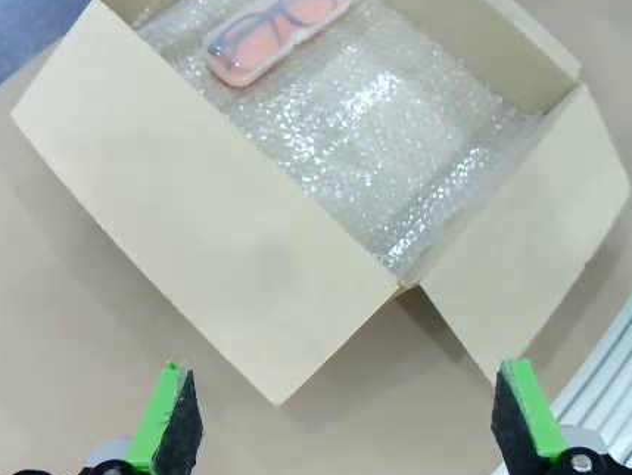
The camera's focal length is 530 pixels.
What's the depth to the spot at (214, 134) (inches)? I'd say 14.8 inches.
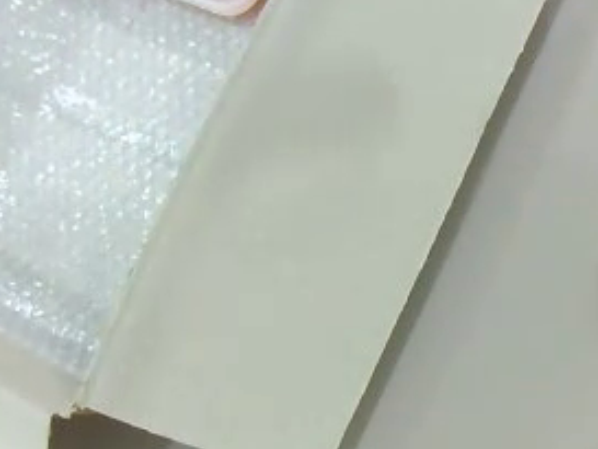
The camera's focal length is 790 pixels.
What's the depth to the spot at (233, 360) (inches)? I'd say 14.1 inches.
